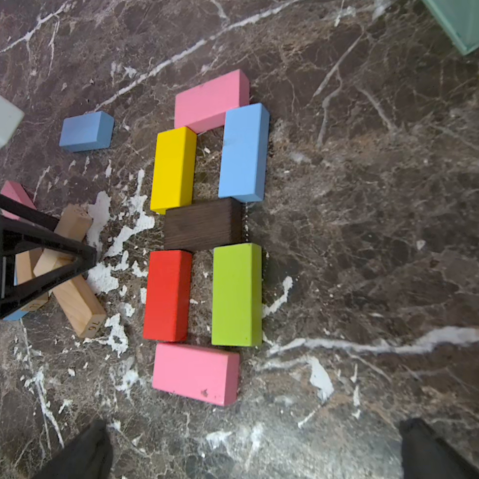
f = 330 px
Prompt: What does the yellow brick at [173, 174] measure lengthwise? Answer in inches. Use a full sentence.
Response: In real life, the yellow brick at [173, 174] is about 2.4 in long.

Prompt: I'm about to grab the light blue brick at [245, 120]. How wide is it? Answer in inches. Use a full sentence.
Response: The light blue brick at [245, 120] has a width of 1.2 in.

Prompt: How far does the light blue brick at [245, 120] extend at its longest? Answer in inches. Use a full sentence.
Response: End to end, the light blue brick at [245, 120] spans about 2.5 in.

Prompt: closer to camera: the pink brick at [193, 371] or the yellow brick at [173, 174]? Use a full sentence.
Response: Looking at the pink brick at [193, 371] and the yellow brick at [173, 174], what sits nearer the lens is the pink brick.

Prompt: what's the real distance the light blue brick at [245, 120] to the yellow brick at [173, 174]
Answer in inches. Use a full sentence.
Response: The 3D distance between the light blue brick at [245, 120] and the yellow brick at [173, 174] comes to 2.7 in.

